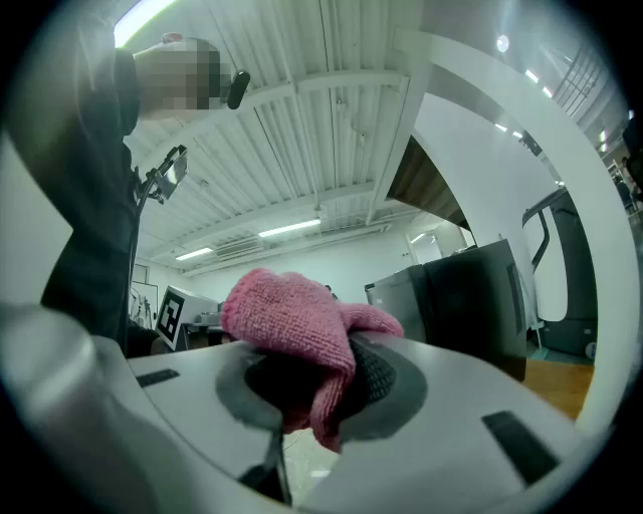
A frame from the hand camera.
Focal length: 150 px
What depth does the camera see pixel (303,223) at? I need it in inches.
approximately 106.5 in
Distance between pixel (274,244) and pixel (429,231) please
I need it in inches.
approximately 171.4 in
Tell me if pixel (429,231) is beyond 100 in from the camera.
yes
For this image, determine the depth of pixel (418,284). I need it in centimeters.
approximately 27.4 cm
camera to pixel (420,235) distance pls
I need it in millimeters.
approximately 3761 mm
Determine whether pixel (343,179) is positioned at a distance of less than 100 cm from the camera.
no
